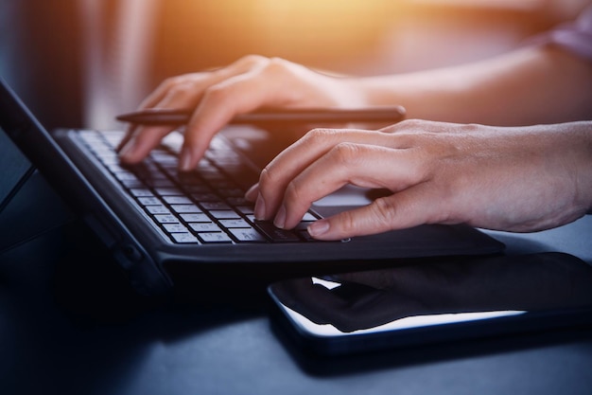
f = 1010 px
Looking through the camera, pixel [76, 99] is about 28.1 inches away.
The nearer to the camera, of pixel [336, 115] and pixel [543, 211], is pixel [543, 211].
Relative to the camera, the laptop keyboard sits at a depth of 18.9 inches.
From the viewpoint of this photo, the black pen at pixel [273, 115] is 21.6 inches away.
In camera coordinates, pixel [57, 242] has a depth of 17.2 inches.
